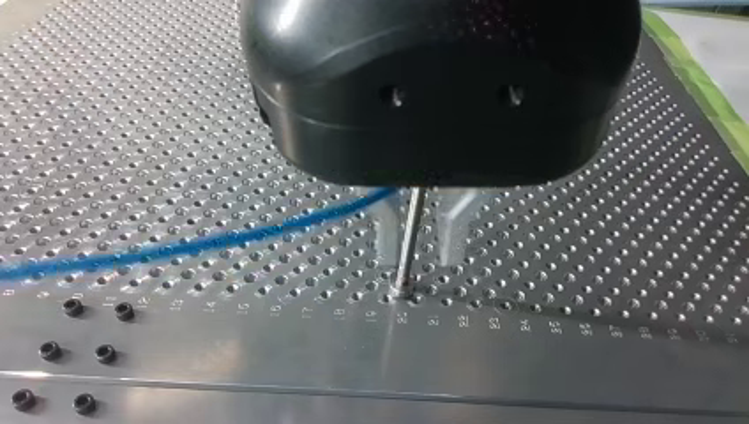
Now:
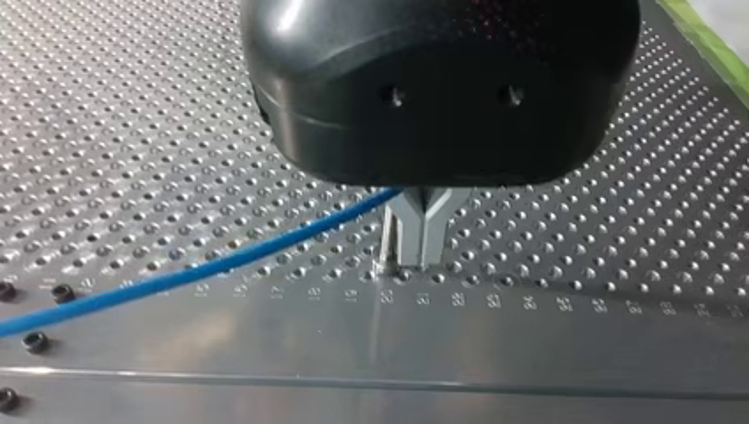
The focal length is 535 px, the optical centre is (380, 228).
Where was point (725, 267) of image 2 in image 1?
[696, 296]
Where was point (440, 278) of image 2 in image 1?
[448, 301]
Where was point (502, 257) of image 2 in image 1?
[502, 283]
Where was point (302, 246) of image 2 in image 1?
[327, 270]
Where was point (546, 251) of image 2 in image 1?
[541, 279]
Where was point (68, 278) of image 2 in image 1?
[126, 296]
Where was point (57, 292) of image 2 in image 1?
[119, 309]
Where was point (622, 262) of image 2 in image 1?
[607, 290]
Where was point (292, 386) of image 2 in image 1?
[323, 395]
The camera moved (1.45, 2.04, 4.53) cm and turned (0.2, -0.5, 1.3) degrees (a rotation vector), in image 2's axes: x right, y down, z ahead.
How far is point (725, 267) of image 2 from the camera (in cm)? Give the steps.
Same point in image 1: (696, 296)
Lens distortion: small
With the camera's turn undone = (696, 296) rotated by (-0.2, 0.5, -1.3) degrees = (704, 291)
Parallax in y = 291 - 267 = 24 px
Pixels from centre = 291 - 228 = 63 px
Depth = (focal length · move down - pixels from centre · move ahead) / parallax = (535 · 2.04 - 63 · 4.53) / 24 = (1091.4 - 285.39) / 24 = 806.01 / 24 = 33.6 cm
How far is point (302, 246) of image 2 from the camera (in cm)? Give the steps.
Same point in image 1: (327, 270)
Lens distortion: small
With the camera's turn undone = (327, 270) rotated by (-0.2, 0.5, -1.3) degrees = (333, 273)
Parallax in x = 333 - 302 = 31 px
Pixels from centre = 333 - 380 = -47 px
Depth = (focal length · move right - pixels from centre · move ahead) / parallax = (535 · 1.45 - (-47) · 4.53) / 31 = (775.75 - (-212.91)) / 31 = 988.66 / 31 = 31.9 cm
